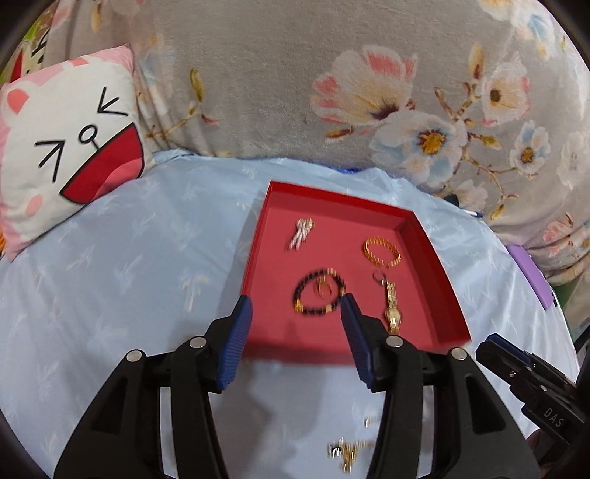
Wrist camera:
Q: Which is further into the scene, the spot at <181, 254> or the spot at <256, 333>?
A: the spot at <181, 254>
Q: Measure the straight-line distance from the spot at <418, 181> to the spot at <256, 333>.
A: 0.475m
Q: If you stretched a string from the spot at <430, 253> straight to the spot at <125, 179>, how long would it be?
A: 0.514m
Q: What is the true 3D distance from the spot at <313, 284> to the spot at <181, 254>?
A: 0.164m
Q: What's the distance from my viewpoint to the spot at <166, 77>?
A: 0.307m
